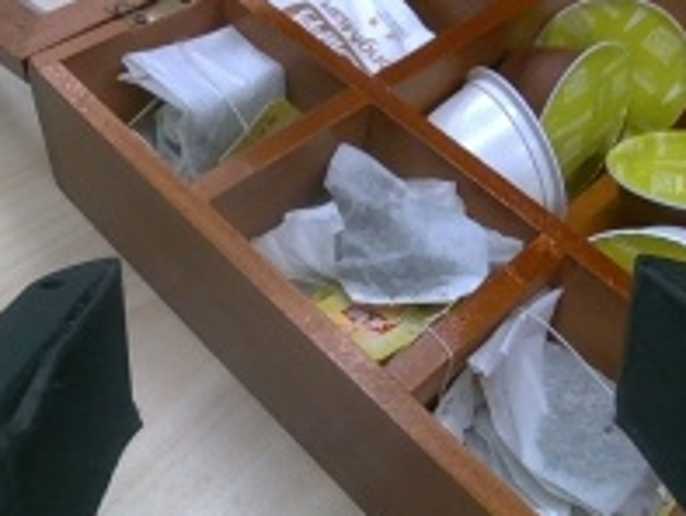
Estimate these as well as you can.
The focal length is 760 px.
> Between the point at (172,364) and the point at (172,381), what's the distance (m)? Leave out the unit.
0.005
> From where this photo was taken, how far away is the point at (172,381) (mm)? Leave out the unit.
202
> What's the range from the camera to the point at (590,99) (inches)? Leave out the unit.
9.2
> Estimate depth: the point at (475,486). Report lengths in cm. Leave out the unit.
14.4
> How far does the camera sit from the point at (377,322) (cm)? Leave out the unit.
17.3
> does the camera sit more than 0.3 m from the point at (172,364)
no
